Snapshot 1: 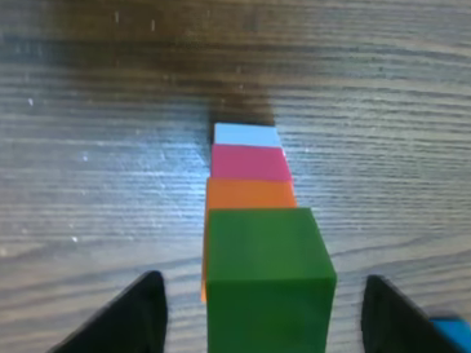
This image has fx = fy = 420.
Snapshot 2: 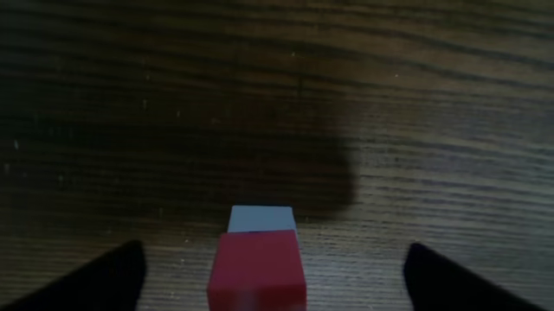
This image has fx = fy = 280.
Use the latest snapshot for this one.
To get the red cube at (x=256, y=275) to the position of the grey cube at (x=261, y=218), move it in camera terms 0.0 centimetres to the right, 0.8 centimetres up and 3.4 centimetres forward.
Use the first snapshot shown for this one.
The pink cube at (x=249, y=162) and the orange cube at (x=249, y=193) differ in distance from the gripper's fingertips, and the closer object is the orange cube.
